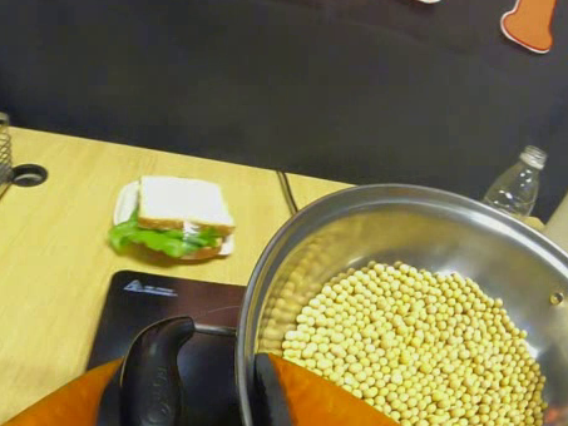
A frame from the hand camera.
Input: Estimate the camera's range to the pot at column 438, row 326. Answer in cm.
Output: Roughly 26.0 cm from the viewpoint.
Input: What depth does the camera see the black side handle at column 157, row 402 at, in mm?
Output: The depth is 111 mm.
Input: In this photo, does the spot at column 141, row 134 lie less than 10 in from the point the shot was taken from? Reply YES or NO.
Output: NO
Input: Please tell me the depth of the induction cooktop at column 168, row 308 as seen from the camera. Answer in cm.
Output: The induction cooktop at column 168, row 308 sits about 31.2 cm away.
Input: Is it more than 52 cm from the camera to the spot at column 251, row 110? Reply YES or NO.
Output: YES
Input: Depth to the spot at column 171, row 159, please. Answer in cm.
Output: Close to 64.0 cm.
